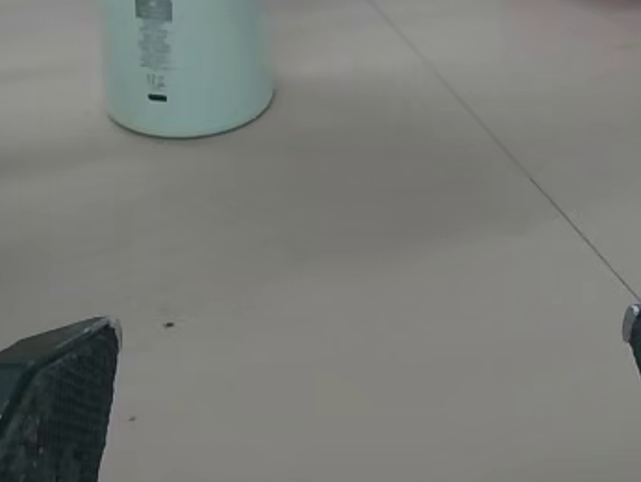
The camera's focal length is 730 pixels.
1. How far apart, point to point, are pixel [377, 126] and pixel [423, 243] in millimeters? No need to be exact.
86 millimetres
2. How far apart, point to point, are pixel [289, 121] and pixel [438, 88] in millimeters? No need to be exact.
83 millimetres
3. How far apart, point to point, are pixel [228, 12] and pixel [543, 121] in millimeters? No need to be exact.
159 millimetres
4. How much extra depth does pixel [289, 121] have over pixel [423, 243] in millimeters? No need to be exact.
67 millimetres
